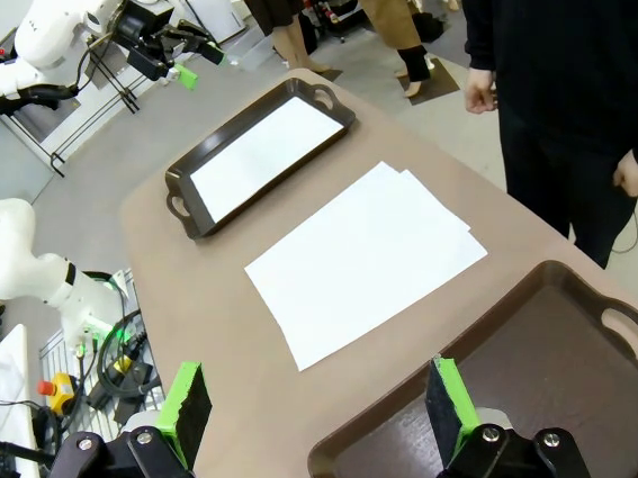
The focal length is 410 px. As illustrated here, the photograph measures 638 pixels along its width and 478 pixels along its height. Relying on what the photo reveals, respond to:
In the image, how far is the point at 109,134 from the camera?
390.0 centimetres

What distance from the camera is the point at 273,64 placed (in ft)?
10.35

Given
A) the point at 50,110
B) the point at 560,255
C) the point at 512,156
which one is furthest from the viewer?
the point at 50,110

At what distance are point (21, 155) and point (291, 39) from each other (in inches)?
142.57

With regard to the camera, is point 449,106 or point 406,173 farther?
point 449,106

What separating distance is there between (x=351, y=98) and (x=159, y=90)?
3.84 m

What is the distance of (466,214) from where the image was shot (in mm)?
560

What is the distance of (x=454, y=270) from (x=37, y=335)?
301.3 cm

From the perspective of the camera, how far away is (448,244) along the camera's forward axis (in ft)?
1.78

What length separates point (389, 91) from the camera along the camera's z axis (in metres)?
2.22

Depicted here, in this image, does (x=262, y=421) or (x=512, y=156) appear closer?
(x=262, y=421)

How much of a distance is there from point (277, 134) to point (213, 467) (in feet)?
2.13

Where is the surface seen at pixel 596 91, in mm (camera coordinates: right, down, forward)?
(402, -215, 465)

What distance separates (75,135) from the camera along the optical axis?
4.04 m

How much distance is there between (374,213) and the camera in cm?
62.9

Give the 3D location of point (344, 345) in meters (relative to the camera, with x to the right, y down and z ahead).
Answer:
(0.034, 0.140, 0.521)

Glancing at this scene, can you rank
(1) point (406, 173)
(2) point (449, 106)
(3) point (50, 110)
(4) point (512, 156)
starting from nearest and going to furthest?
(1) point (406, 173) < (4) point (512, 156) < (2) point (449, 106) < (3) point (50, 110)

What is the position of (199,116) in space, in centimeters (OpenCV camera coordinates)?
(-97.4, -100.8, 313.7)

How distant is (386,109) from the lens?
84.29 inches

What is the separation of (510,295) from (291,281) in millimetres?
319

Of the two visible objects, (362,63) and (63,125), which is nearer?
(362,63)

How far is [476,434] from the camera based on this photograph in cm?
8.9

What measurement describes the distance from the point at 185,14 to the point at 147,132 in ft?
4.73
